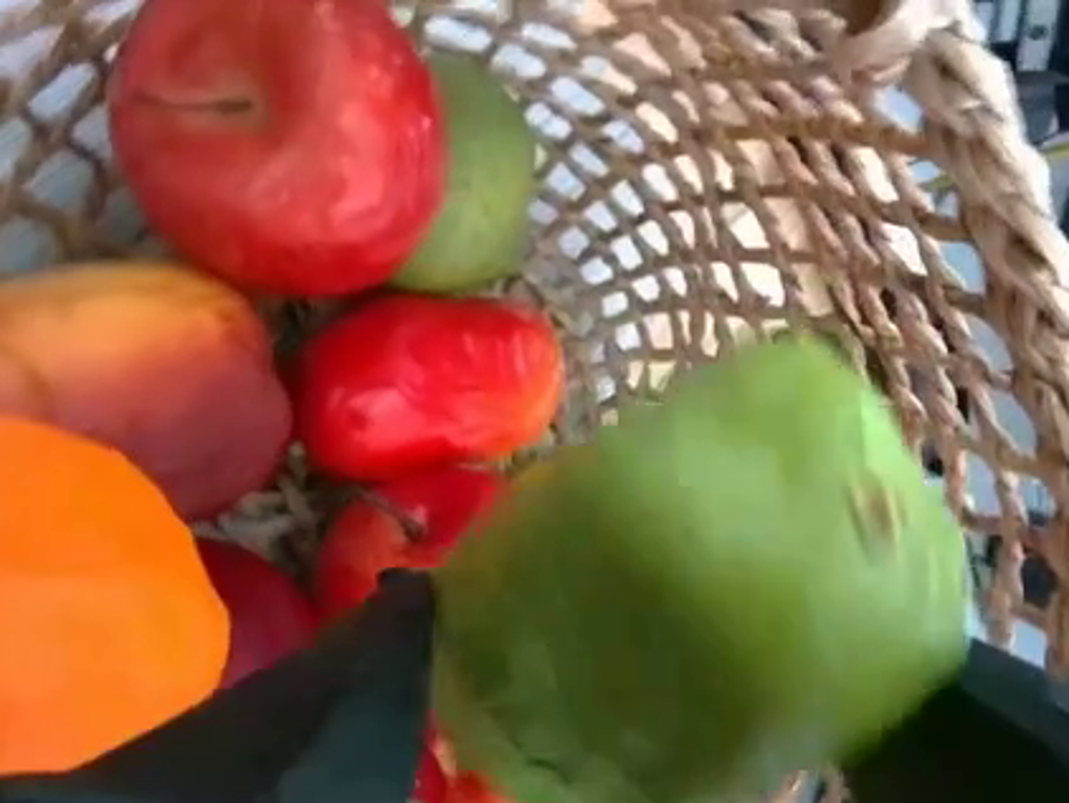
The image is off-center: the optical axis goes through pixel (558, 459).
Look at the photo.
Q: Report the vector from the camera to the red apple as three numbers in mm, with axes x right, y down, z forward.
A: (-57, -67, 167)
